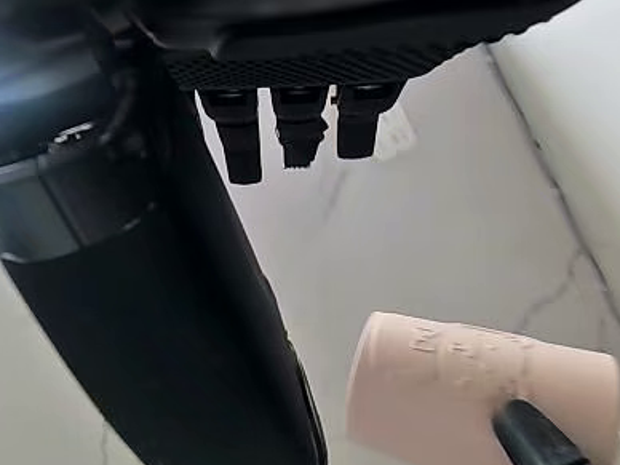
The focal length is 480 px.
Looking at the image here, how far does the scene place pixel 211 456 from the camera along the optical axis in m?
0.08

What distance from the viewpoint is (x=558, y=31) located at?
1.490 ft

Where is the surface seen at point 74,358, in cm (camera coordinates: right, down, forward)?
(-3.7, 2.0, 7.1)

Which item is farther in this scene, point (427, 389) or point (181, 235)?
point (427, 389)

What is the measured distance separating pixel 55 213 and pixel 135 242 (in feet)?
0.04

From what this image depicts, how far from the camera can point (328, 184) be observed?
2.606ft

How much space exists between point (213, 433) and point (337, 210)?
0.74 m

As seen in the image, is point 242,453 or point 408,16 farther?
point 242,453

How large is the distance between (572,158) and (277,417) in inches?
24.87

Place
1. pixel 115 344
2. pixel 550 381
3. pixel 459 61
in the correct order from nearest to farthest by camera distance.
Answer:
pixel 115 344 → pixel 550 381 → pixel 459 61

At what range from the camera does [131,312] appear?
2.64 inches

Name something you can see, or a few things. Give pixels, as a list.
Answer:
- cup (473, 395)

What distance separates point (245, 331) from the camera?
75 millimetres

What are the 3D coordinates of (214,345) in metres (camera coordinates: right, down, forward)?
(-0.015, 0.017, 0.073)

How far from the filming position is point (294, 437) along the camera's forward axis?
92 mm

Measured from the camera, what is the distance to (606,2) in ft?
1.13

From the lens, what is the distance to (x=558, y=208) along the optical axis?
78.1 cm

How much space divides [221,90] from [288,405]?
57 millimetres
